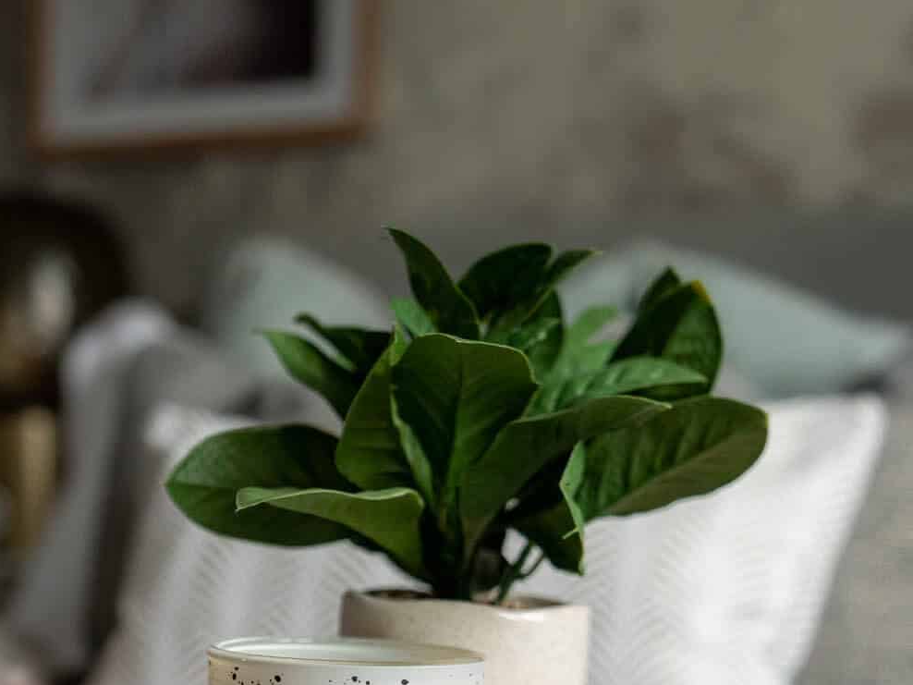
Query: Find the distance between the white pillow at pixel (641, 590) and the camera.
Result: Its depth is about 974 mm.
